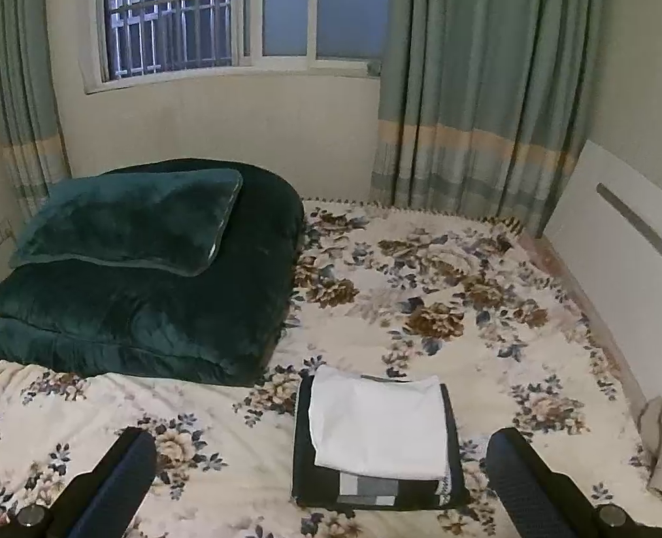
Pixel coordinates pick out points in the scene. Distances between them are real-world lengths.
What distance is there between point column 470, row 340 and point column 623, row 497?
Approx. 59 cm.

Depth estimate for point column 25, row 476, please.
Approx. 57 cm.

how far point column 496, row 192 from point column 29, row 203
Approx. 245 cm.

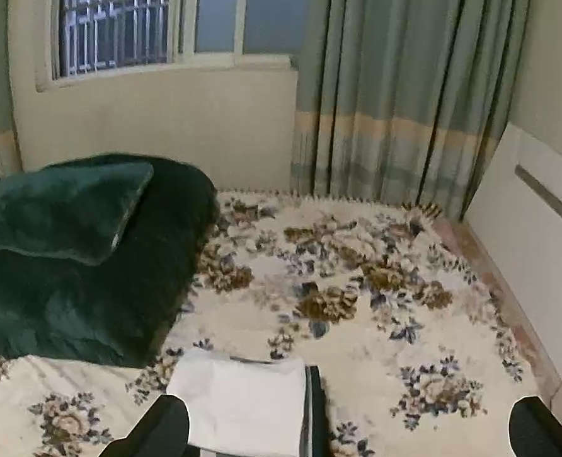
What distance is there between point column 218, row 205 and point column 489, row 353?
Approx. 113 cm.

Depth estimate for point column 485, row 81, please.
Approx. 139 cm.

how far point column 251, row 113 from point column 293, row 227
Approx. 66 cm.

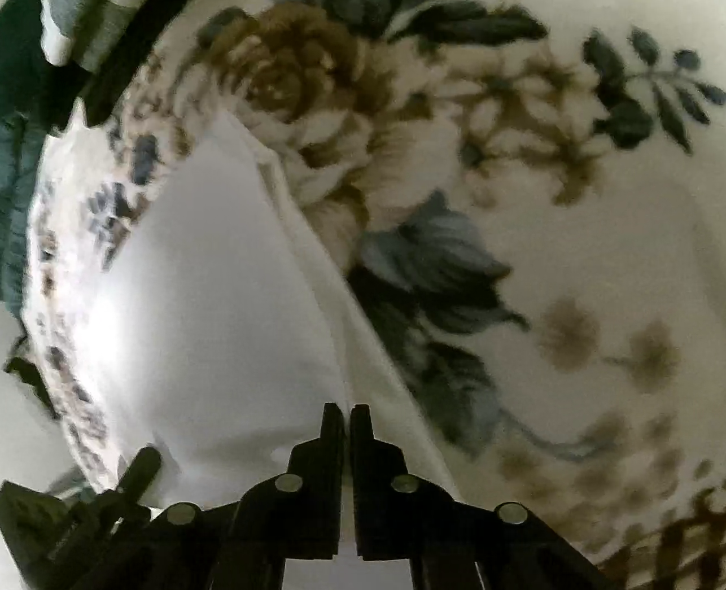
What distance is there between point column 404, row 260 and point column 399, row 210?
Approx. 2 cm.

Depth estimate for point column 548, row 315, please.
Approx. 11 cm.

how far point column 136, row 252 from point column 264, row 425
Approx. 16 cm.

